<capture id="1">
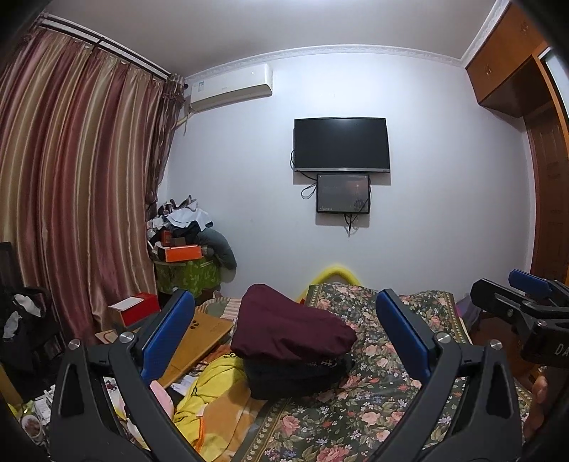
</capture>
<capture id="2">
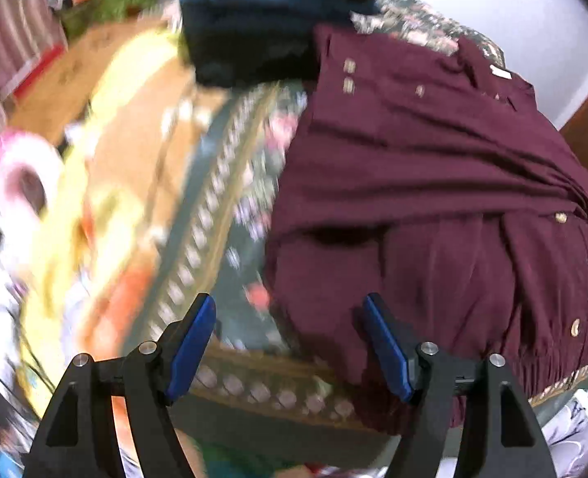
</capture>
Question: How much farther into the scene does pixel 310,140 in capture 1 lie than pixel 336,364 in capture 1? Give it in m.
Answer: by 1.02 m

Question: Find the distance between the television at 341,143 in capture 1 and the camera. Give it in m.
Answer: Its depth is about 1.43 m.

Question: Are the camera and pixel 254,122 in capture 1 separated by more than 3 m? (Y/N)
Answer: N

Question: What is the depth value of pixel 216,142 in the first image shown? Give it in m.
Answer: It's about 1.73 m away.

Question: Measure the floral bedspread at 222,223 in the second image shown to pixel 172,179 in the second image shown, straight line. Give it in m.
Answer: I'd say 0.07 m.

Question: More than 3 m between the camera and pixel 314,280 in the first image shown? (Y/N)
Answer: N

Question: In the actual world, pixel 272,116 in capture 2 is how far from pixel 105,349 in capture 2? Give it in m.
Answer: It's about 0.26 m.

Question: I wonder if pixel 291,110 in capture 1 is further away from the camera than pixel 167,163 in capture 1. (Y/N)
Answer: N

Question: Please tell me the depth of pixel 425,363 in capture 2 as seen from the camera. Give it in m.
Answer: Looks like 0.07 m.

